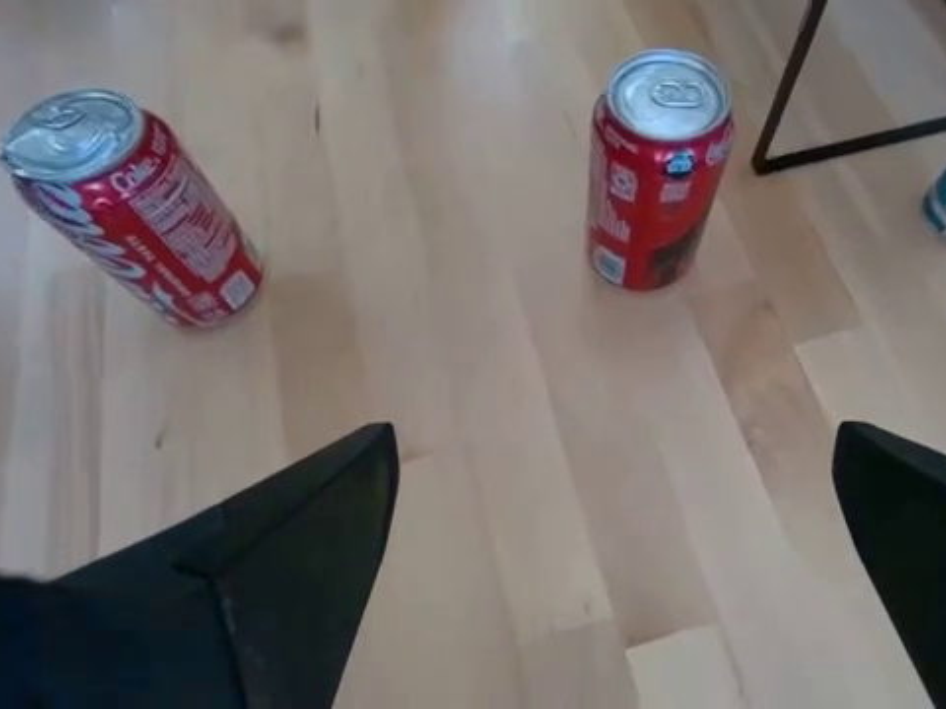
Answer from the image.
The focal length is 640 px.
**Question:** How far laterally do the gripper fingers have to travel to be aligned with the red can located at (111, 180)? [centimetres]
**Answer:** left 19.6 centimetres

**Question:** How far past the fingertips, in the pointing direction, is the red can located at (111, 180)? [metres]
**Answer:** 0.173 metres

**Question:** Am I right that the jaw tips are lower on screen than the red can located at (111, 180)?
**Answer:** yes

